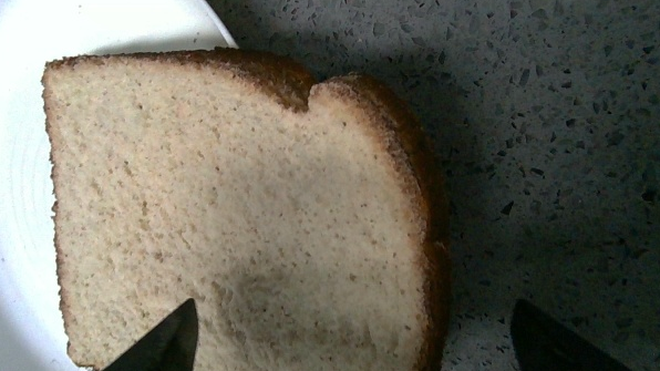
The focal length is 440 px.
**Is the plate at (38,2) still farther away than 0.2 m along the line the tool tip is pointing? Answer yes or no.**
No

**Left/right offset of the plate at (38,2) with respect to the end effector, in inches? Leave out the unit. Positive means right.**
-4.1

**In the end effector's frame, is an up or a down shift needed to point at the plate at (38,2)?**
up

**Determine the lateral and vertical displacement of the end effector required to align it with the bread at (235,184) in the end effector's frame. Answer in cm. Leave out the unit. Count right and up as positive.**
[-2.6, 2.3]

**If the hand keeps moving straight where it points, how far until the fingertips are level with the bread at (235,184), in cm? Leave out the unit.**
1.8

